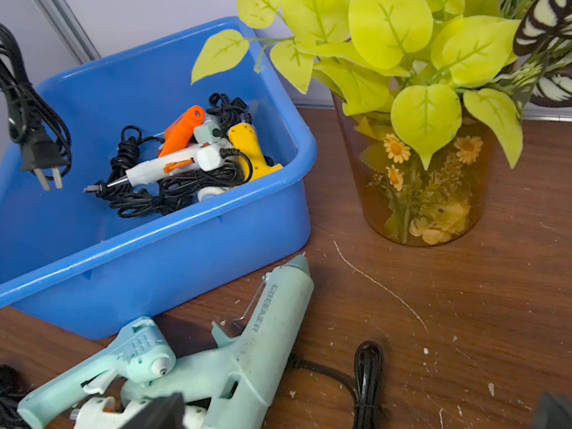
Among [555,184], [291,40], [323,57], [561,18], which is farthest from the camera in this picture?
[555,184]

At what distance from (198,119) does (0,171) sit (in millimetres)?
222

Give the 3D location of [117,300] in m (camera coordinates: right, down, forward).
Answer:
(-0.152, 0.074, 0.384)

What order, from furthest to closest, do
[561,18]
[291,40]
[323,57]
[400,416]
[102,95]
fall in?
[102,95] > [400,416] > [291,40] > [323,57] > [561,18]

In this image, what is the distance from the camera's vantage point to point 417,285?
36.6 centimetres

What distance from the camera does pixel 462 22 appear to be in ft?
0.692

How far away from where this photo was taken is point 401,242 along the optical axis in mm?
399

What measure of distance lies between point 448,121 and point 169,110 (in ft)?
1.698

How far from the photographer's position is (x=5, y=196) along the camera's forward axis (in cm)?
43.3

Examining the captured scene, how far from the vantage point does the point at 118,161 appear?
620mm

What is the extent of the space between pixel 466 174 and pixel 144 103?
50.8 centimetres

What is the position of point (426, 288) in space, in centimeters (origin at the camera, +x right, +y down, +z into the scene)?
(14.3, 6.9, 36.2)

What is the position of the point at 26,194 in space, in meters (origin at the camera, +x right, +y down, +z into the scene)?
(-0.276, -0.021, 0.460)

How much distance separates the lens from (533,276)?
0.334 meters

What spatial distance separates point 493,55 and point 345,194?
0.291m

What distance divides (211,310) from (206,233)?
109mm

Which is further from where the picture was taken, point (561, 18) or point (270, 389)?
point (270, 389)

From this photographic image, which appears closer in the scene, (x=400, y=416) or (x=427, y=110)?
(x=427, y=110)

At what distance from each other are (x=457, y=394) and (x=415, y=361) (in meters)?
0.042

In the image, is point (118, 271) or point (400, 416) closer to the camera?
point (400, 416)

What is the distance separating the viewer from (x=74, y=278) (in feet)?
1.126

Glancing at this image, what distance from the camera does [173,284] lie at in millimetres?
398

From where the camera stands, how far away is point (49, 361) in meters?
0.450
